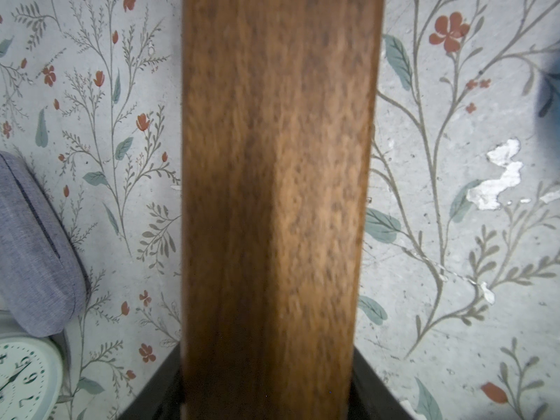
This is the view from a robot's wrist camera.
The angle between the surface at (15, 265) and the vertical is 75 deg.
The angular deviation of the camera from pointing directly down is 19 deg.
